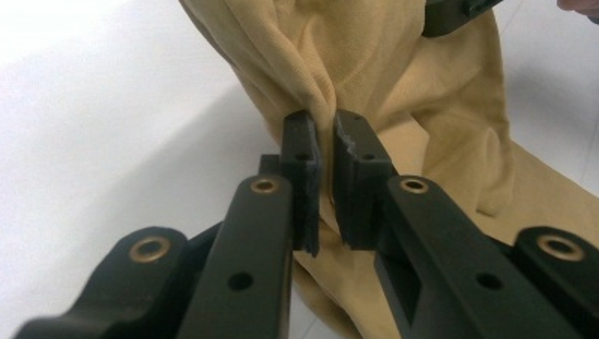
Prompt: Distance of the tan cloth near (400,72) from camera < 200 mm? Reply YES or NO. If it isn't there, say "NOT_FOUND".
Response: YES

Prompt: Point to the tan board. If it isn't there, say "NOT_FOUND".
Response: NOT_FOUND

